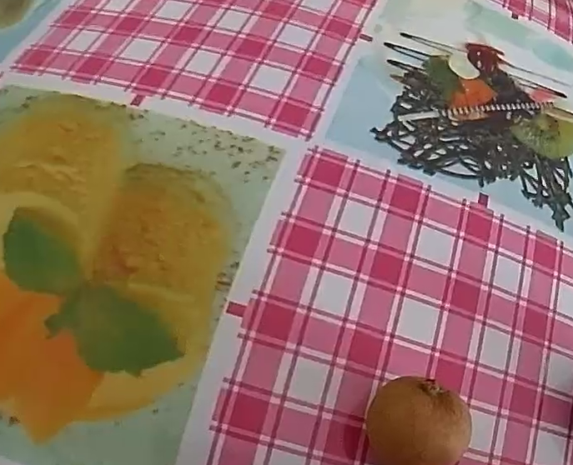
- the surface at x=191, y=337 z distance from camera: 13.7 centimetres
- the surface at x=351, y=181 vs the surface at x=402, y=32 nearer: the surface at x=351, y=181
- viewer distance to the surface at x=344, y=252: 15.3 centimetres
